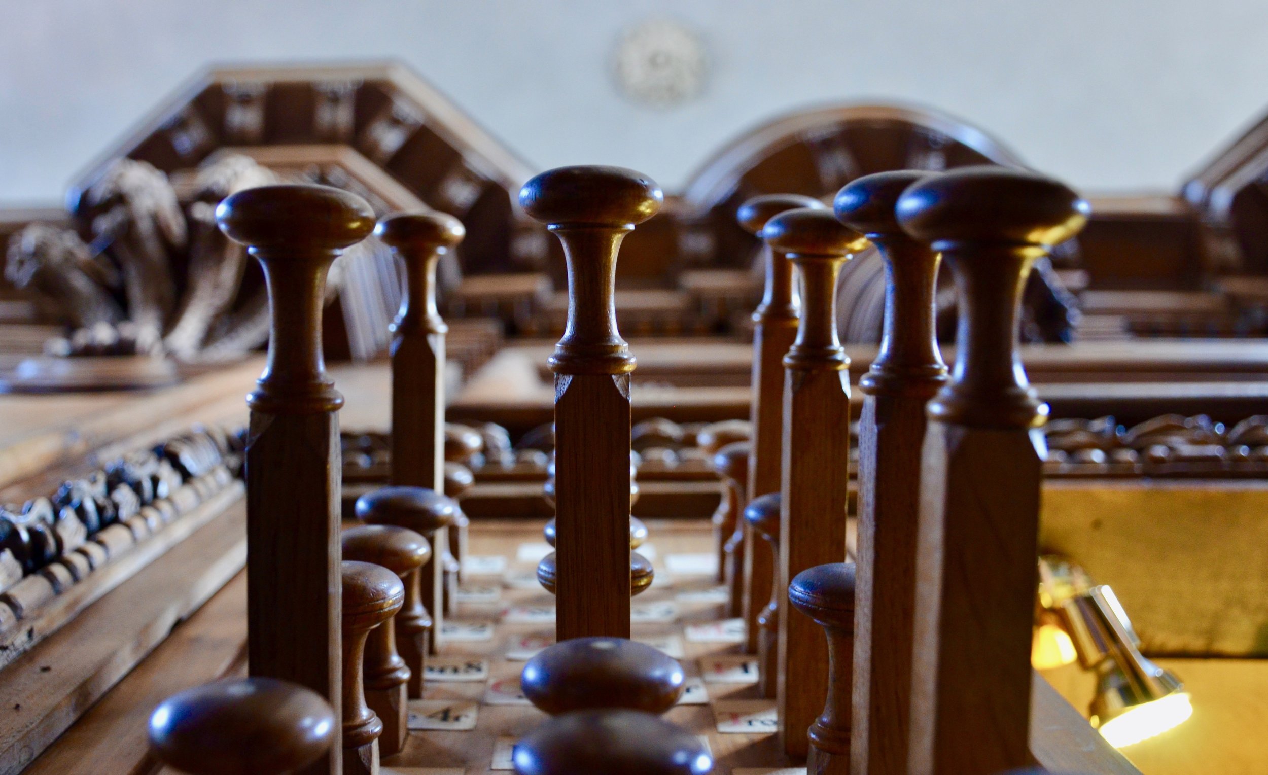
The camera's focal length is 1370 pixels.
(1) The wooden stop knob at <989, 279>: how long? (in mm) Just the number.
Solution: 77
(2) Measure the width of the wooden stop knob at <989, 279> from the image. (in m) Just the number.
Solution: 0.050
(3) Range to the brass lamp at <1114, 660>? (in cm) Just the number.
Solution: 72.5
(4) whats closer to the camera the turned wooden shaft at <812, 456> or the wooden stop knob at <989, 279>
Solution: wooden stop knob
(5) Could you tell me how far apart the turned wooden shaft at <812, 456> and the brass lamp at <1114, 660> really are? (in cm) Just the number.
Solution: 28.3
